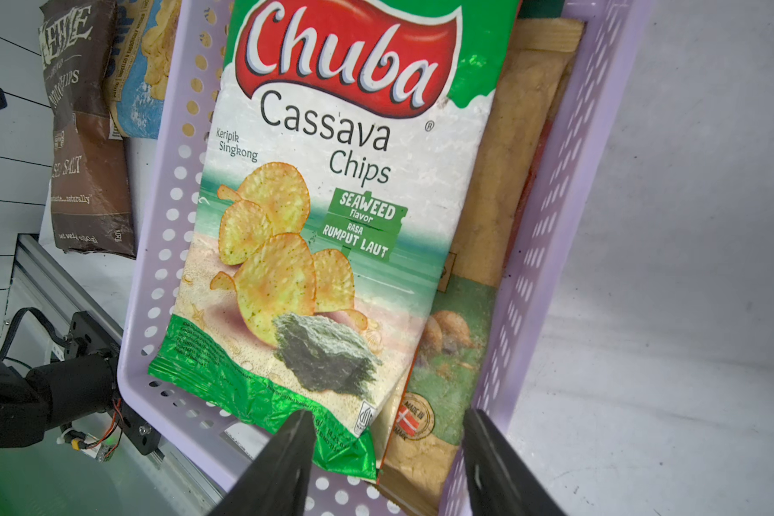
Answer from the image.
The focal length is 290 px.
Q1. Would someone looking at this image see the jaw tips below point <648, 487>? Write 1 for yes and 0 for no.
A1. 0.

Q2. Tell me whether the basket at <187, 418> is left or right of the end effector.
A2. In the photo, the basket at <187, 418> is found to the left of the gripper.

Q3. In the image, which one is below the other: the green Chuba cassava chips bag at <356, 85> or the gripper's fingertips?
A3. In the image, the gripper's fingertips are below the green Chuba cassava chips bag at <356, 85>.

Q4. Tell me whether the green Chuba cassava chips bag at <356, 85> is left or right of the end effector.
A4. In the photo, the green Chuba cassava chips bag at <356, 85> is found to the left of the gripper.

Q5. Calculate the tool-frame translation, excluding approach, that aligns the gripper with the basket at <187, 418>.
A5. In the gripper's own frame, pointing the fingers straight at the basket at <187, 418> calls for a shift of 14.1 centimetres left and 9.5 centimetres down.

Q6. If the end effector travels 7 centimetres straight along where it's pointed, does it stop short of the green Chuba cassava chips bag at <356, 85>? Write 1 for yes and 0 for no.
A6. 1

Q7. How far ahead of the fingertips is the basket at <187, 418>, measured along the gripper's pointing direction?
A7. Depth-wise, along the approach, the basket at <187, 418> lies in front of the fingers by 7.1 centimetres.

